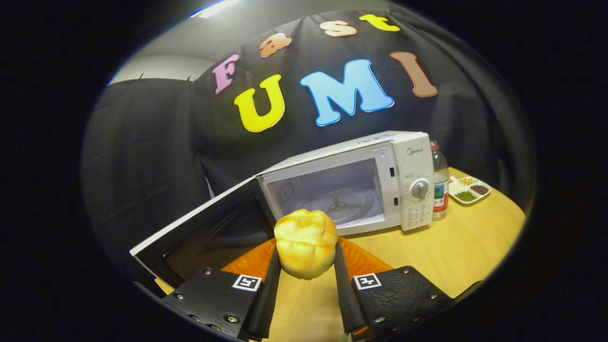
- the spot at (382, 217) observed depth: 33.6 cm
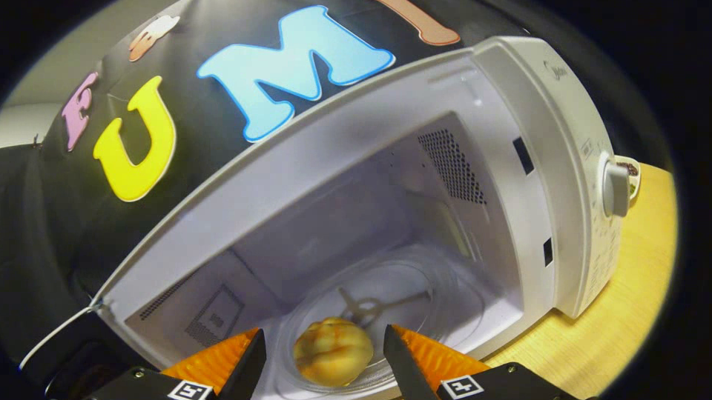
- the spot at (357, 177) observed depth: 35.5 cm
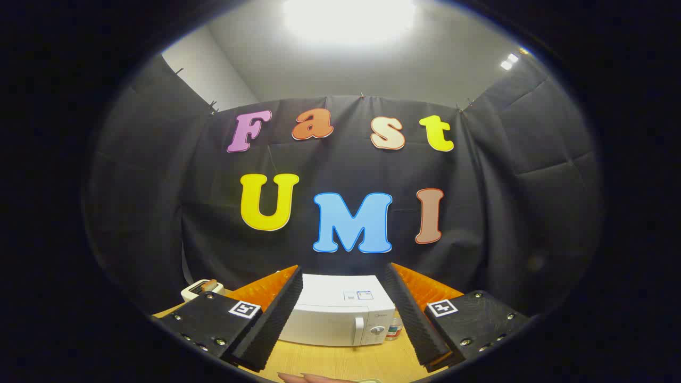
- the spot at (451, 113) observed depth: 85.4 cm
